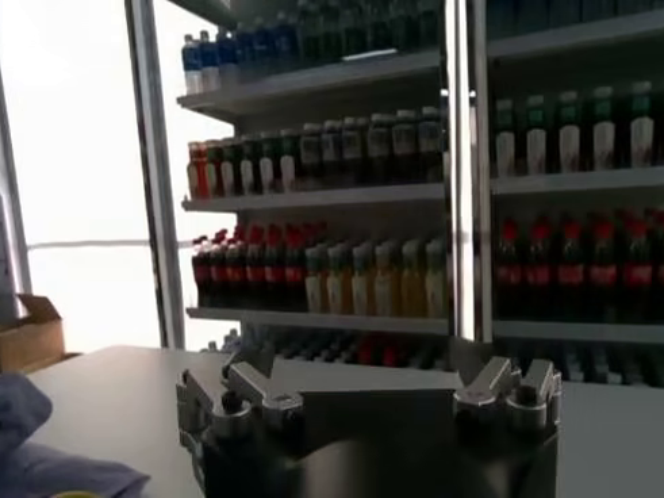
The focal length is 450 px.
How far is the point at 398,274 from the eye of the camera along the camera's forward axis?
1243mm

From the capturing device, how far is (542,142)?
3.493ft

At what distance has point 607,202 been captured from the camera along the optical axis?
126.6cm

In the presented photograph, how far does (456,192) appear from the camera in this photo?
1.01 m

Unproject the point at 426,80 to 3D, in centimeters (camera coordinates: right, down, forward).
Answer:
(27.4, -48.4, 128.3)

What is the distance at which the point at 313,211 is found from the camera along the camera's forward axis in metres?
1.68

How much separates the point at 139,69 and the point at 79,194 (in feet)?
5.03

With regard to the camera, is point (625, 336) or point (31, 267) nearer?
point (625, 336)

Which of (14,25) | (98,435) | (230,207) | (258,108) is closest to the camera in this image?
(98,435)

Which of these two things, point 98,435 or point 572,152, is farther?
point 572,152

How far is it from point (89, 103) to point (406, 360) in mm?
2286

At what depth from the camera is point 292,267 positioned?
4.447 ft

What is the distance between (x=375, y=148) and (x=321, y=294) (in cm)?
44.7

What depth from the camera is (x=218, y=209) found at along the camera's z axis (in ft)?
4.84

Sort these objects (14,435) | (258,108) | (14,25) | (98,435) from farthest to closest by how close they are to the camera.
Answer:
1. (14,25)
2. (258,108)
3. (98,435)
4. (14,435)

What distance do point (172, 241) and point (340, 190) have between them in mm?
1391

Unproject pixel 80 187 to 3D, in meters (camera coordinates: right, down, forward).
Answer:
(-1.446, -0.354, 2.650)

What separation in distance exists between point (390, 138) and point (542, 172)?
0.41m

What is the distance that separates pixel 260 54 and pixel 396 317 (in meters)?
0.90

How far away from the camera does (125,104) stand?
7.941 feet

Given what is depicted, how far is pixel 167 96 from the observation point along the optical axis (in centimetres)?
228.1

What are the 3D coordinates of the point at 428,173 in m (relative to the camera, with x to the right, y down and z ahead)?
(0.261, -0.202, 1.204)
